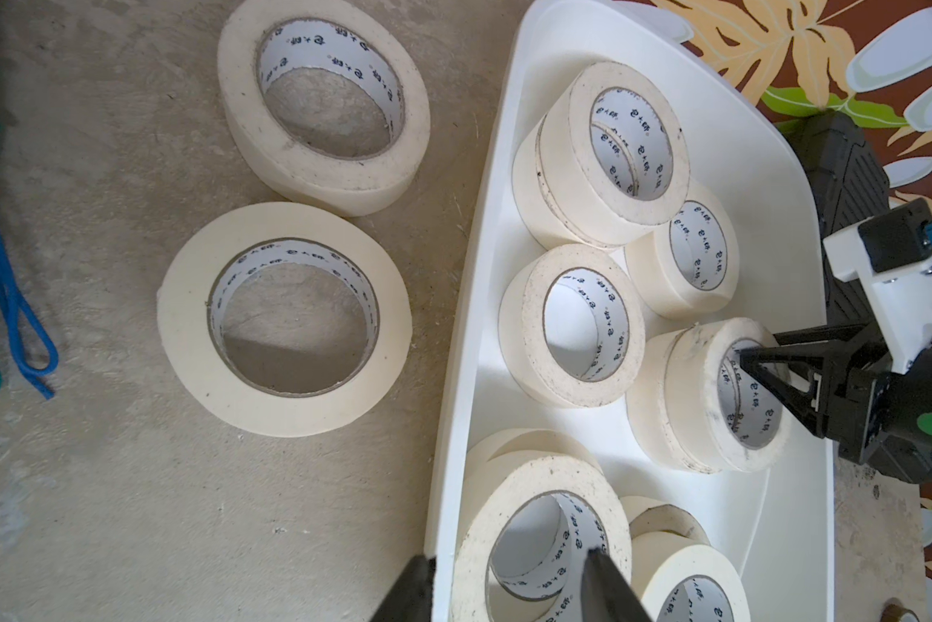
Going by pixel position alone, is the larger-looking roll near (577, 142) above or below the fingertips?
above
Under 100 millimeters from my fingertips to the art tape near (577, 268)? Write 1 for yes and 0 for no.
0
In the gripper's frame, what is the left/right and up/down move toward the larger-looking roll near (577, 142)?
right by 42 millimeters, up by 81 millimeters
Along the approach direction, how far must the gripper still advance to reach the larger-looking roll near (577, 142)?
235 millimeters
